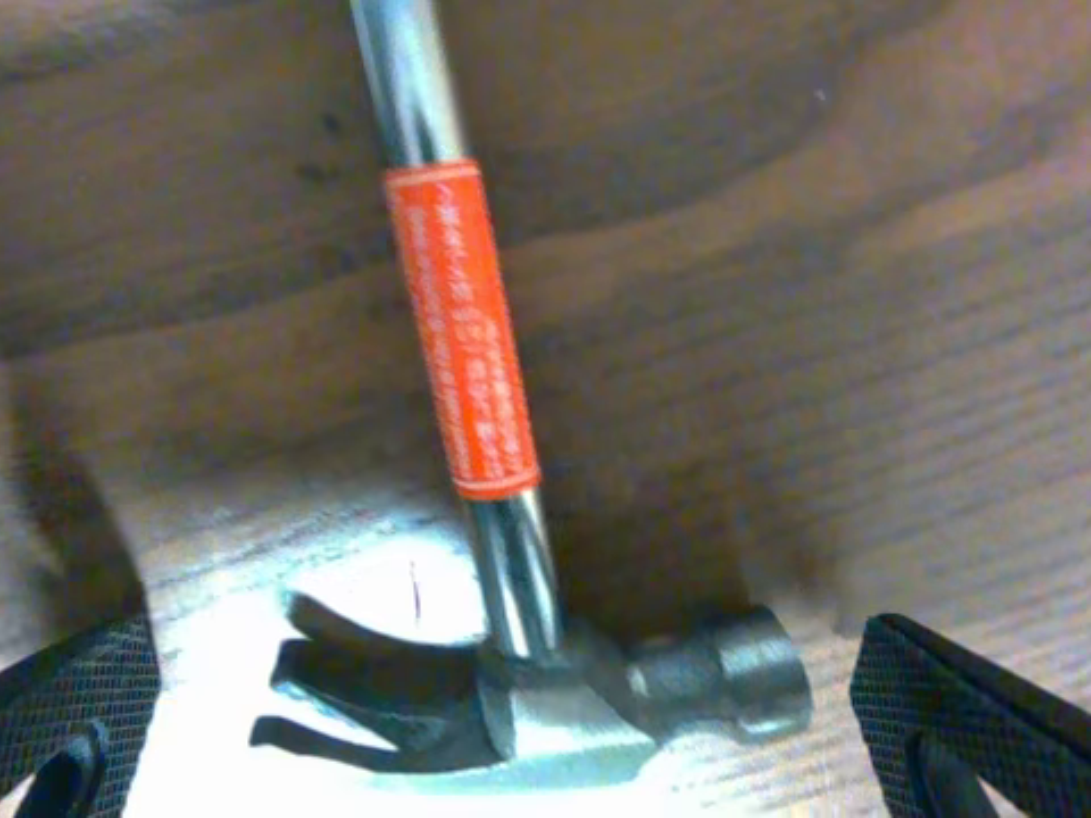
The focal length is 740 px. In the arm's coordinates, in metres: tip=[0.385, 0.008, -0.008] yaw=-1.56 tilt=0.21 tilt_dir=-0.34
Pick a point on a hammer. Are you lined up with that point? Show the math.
Hammer: pixel (542, 707)
Going straight down, the gripper lands at: (496, 676)
Error right in the picture ≈ 0.005 m
Error up in the picture ≈ -0.001 m
Picture right, in the arm's axes = (cos(yaw), sin(yaw)) = (cos(-1.56), sin(-1.56)) = (0.011, -1.000)
Picture up, in the arm's axes = (-sin(yaw), cos(yaw)) = (1.000, 0.011)
Move = error right · picture right + error up · picture up = 0.005 · (0.011, -1.000) + (-0.001) · (1.000, 0.011) = (-0.001, -0.005) m
Target = tip + move = (0.385, 0.008) + (-0.001, -0.005) = (0.384, 0.003) m
Length of the move = √((-0.001)² + (-0.005)²) = 0.005 m
Lined up (within 0.02 m)? 0.005 < 0.02, so yes
